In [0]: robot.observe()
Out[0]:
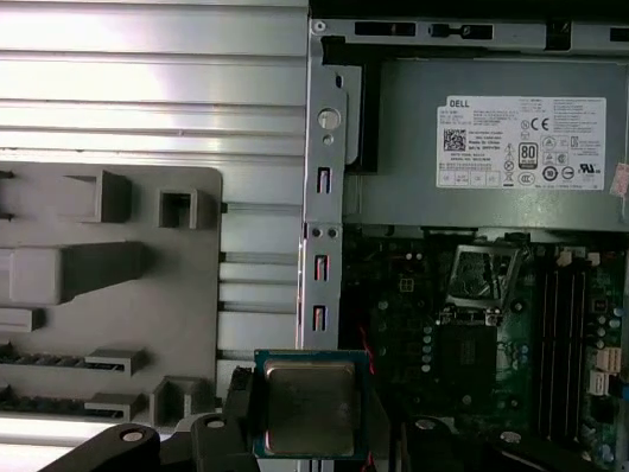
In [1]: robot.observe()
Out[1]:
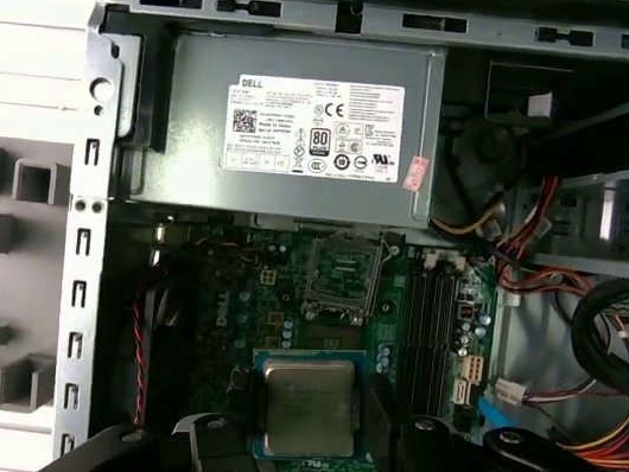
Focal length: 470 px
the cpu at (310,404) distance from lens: 15.5cm
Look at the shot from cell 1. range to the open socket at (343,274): 35.2cm
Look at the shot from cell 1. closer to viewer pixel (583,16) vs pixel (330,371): pixel (330,371)
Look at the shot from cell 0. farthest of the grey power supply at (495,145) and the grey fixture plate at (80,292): the grey fixture plate
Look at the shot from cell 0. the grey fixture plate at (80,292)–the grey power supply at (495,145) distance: 23.1cm
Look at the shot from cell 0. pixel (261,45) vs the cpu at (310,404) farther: pixel (261,45)
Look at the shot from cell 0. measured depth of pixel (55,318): 36.9cm
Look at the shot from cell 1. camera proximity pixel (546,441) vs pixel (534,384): pixel (546,441)
